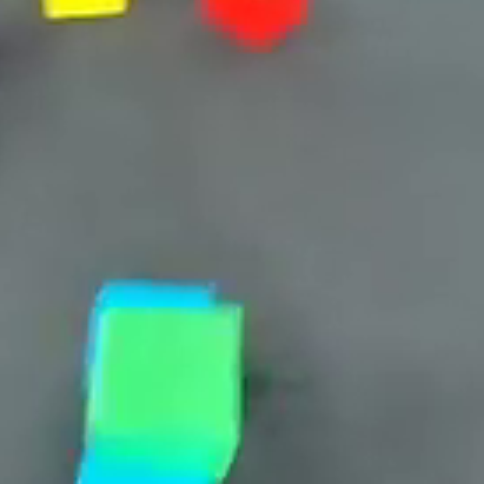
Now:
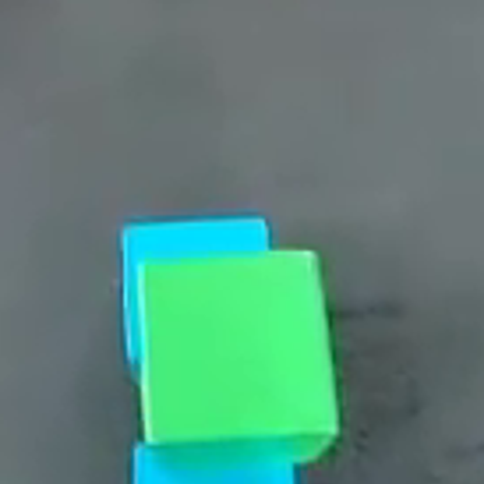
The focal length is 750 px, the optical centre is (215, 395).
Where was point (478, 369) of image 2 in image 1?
[387, 446]
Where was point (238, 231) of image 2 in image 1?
[191, 293]
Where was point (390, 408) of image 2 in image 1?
[309, 465]
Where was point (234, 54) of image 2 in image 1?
[218, 166]
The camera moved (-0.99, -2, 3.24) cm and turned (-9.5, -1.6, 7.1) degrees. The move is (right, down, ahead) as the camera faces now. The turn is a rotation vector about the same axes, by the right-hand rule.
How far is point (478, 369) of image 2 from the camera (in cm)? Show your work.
Match in image 1: (387, 446)
Lens distortion: too large to triangulate
Depth: about 17.4 cm
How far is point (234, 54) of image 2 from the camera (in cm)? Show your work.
Match in image 1: (218, 166)
Lens distortion: too large to triangulate
Depth: about 19.8 cm
